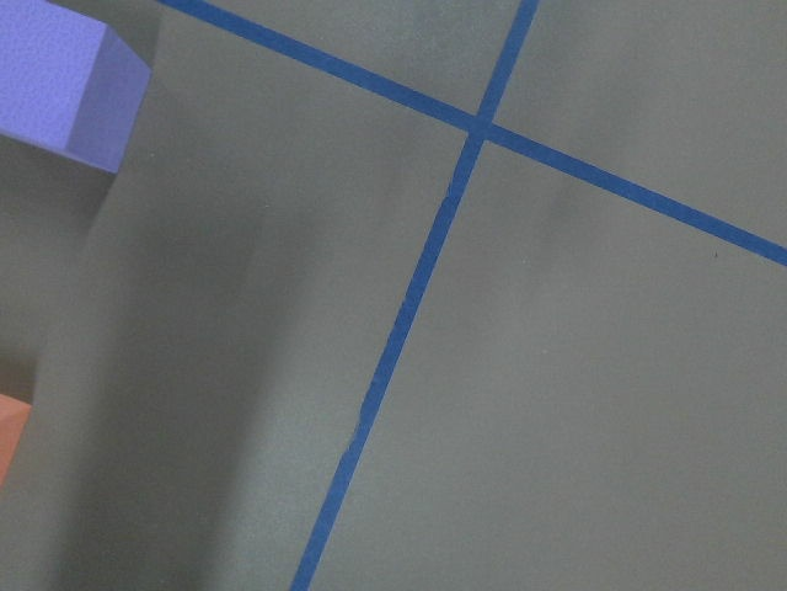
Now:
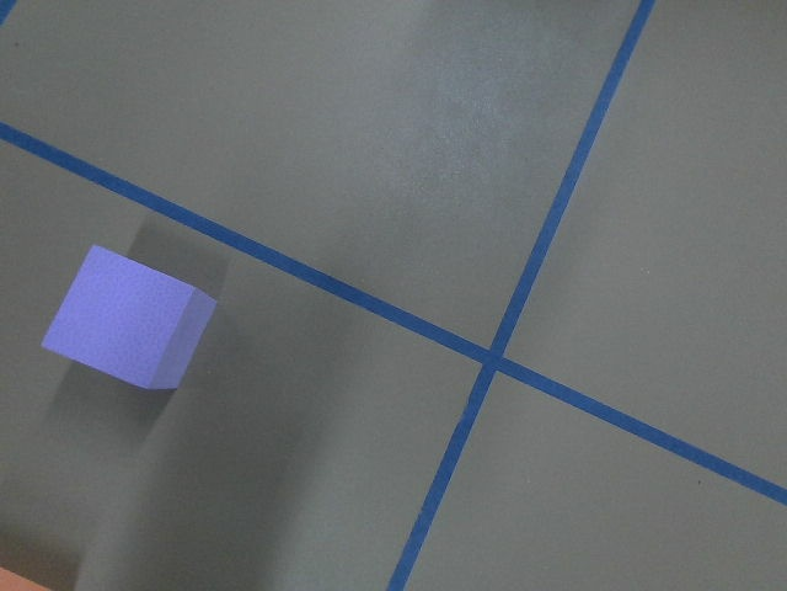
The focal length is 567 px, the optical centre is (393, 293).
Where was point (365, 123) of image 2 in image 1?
out of view
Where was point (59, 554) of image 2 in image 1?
[12, 360]
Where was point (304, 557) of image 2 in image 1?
[279, 351]
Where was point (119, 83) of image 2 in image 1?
out of view
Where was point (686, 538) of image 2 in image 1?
[699, 316]
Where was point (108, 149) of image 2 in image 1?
out of view
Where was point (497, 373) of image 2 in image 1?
[486, 143]
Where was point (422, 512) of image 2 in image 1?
[406, 300]
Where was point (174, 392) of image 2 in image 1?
[114, 178]
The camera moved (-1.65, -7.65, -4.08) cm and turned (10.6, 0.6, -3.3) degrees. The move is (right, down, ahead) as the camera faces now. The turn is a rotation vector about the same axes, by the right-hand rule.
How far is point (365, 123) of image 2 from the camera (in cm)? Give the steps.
In image 1: out of view, so can't triangulate
Estimated depth ≈ 39.8 cm
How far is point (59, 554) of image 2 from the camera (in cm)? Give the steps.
In image 1: (12, 360)
Lens distortion: small
With the camera's turn undone = (12, 360) rotated by (-10.6, -0.6, 3.3) degrees = (-17, 447)
Parallax in y = 447 − 554 = -107 px
Pixels from centre = 447 − 293 = 154 px
Depth = (focal length × move down − pixels from centre × move ahead) / parallax = (567 × (-7.65) − 154 × (-4.08)) / (-107) = (-4337.55 − (-628.32)) / (-107) = -3709.23 / (-107) = 34.7 cm
